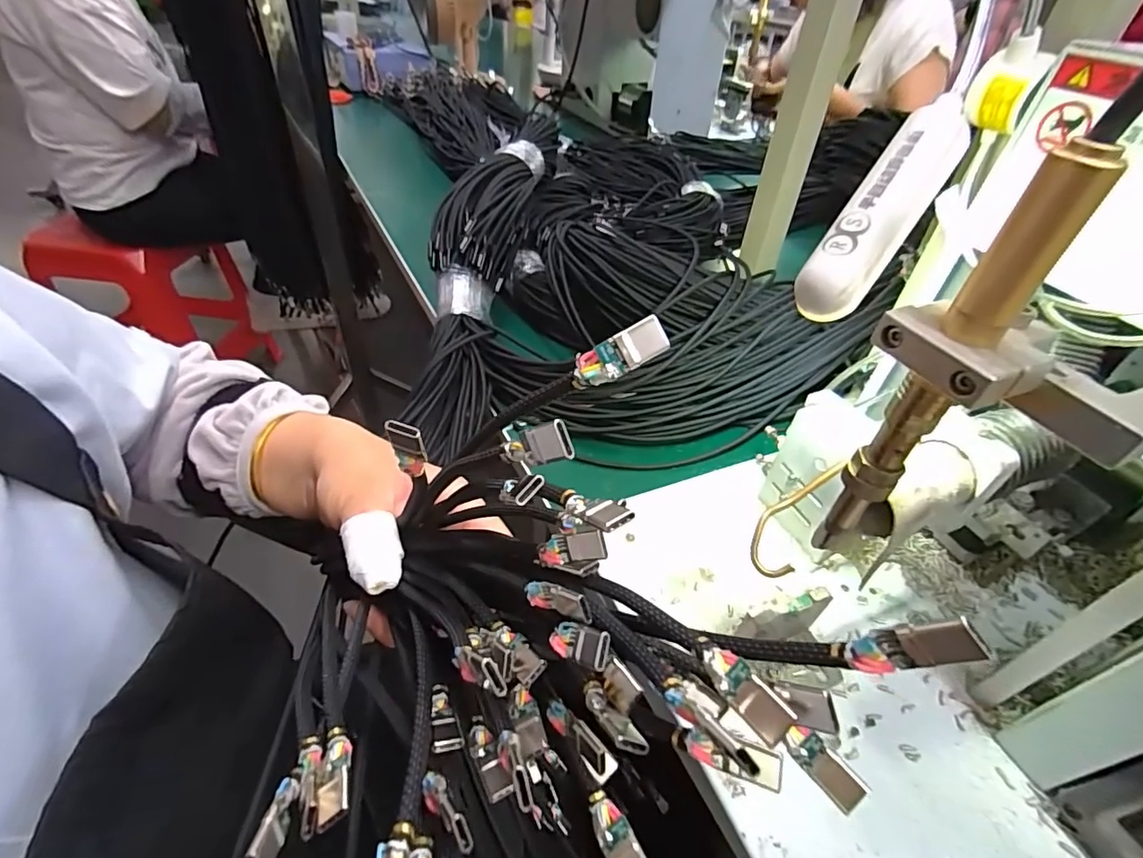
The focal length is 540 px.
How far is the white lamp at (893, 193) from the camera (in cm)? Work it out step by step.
Endpoints: (962, 98), (807, 319)
True size ≈ 9.8 cm
Apparent size = √((962 - 807)² + (319 - 98)²) = 270 px
Distance from the camera = focal length × true size / apparent size = 540 × 9.8 / 270 = 19.6 cm
